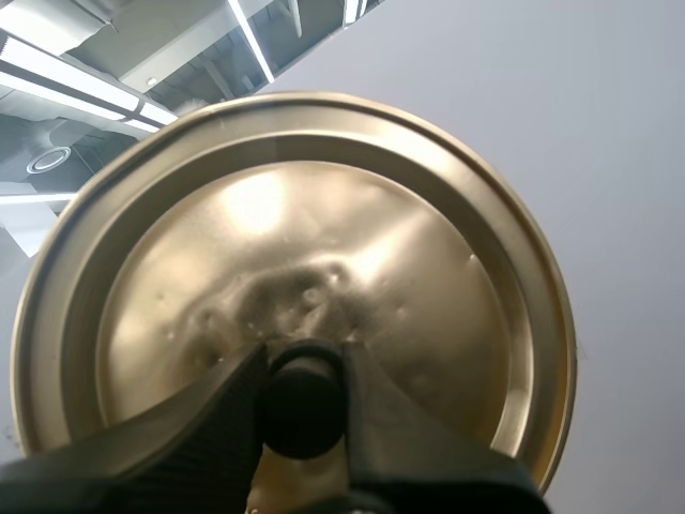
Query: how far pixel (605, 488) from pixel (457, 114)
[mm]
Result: Somewhere around 403 millimetres.
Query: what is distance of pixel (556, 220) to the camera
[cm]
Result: About 36.4 centimetres from the camera.
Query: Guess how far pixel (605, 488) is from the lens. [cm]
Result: 41.9 centimetres, roughly.
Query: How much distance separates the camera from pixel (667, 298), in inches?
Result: Pixel (667, 298) sits about 15.1 inches away.
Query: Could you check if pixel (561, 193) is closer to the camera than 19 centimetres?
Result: No.
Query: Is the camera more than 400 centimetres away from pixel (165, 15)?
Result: No.
